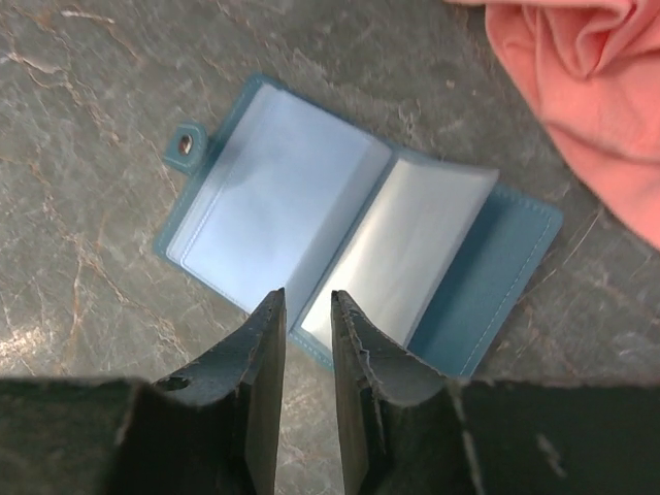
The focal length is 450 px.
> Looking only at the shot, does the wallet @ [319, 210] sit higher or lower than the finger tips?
In the shot, the wallet @ [319, 210] appears higher than the finger tips.
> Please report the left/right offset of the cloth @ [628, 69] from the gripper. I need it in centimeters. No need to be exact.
Best guess: 13 cm right.
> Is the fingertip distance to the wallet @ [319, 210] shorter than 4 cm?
No.
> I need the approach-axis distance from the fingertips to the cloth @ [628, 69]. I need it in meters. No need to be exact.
Approximately 0.09 m.
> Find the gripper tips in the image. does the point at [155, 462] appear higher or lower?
The point at [155, 462] is lower in the image.
